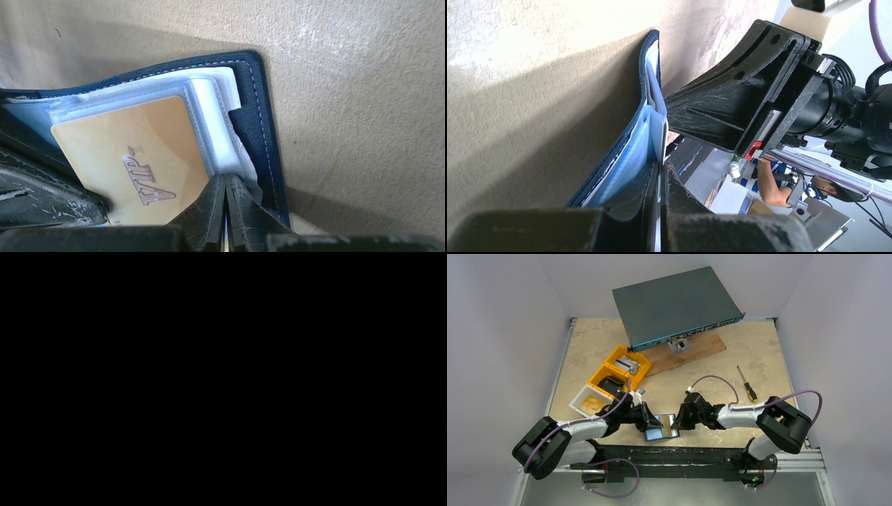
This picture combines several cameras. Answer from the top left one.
How far away from the viewer does the gold card @ x=134, y=159 sit? Answer in cm. Number only. -> 13.5
How far away from the viewer does pixel x=175, y=103 sit? Answer in cm. Number only. -> 12.1
How far away from the viewer does pixel x=191, y=29 sit? Answer in cm. Number only. -> 12.8
How far away from the viewer does pixel x=321, y=72 sit? Answer in cm. Number only. -> 9.8
How far away from the viewer does pixel x=374, y=46 sit? Answer in cm. Number only. -> 8.4
